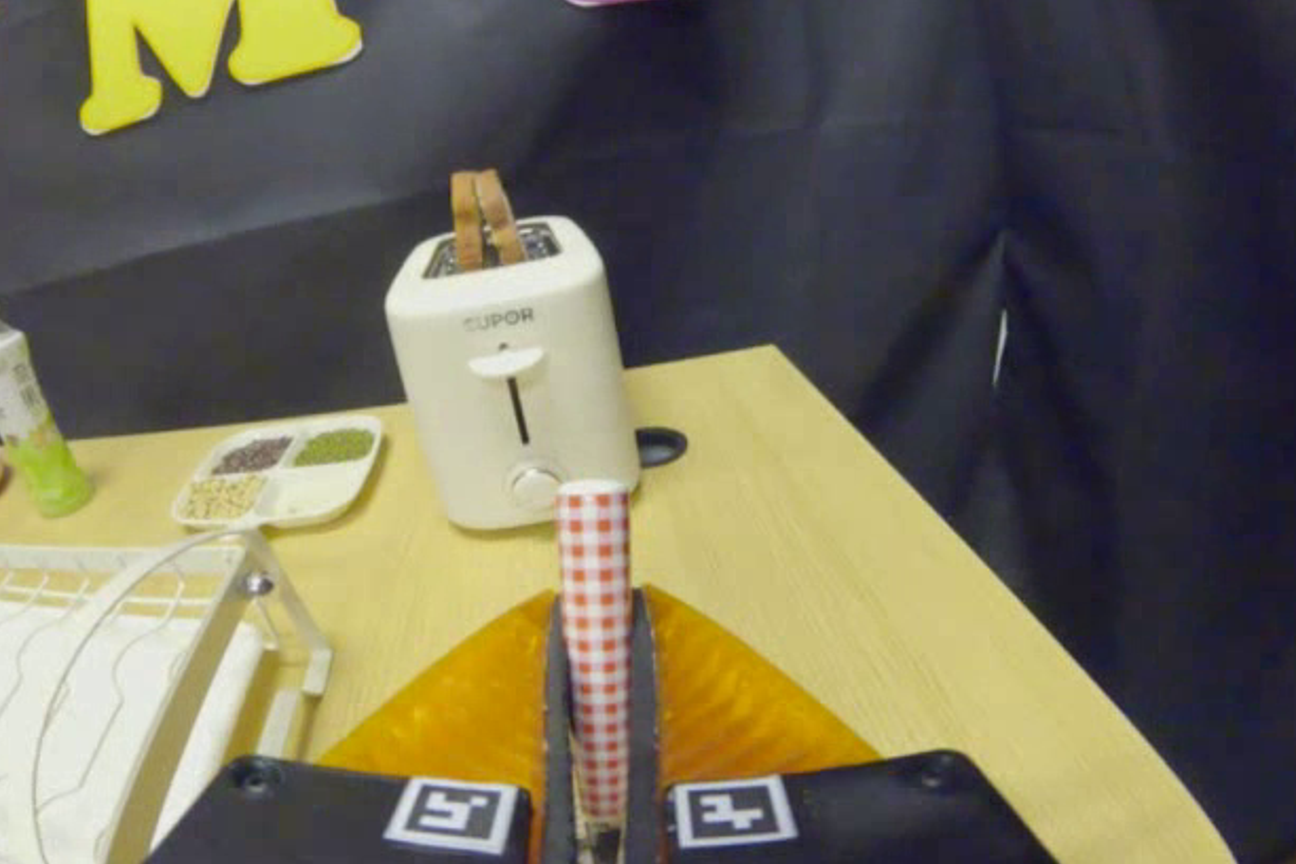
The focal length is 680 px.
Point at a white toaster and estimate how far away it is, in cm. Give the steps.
Position in the image: (504, 332)
Edge pixels: (406, 395), (618, 352)
Apparent size = √((618 − 406)² + (395 − 352)²) = 216 px
True size ≈ 11.7 cm
Depth = focal length × true size ÷ apparent size = 680 × 11.7 ÷ 216 = 36.8 cm
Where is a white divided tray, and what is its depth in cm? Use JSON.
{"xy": [278, 491], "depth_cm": 43.5}
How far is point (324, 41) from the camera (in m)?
0.591
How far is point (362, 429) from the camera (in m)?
0.527
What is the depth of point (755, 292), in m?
0.719
